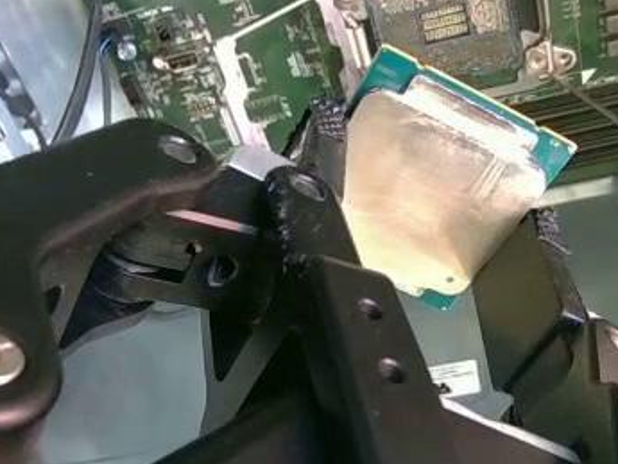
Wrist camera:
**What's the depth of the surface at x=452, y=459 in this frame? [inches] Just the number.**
2.8

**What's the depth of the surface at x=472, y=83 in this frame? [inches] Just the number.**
11.9

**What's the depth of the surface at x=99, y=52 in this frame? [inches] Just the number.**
11.4

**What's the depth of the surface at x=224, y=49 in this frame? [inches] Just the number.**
10.1

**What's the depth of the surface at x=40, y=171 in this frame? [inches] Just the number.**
3.5

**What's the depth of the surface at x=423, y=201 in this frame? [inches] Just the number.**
5.6

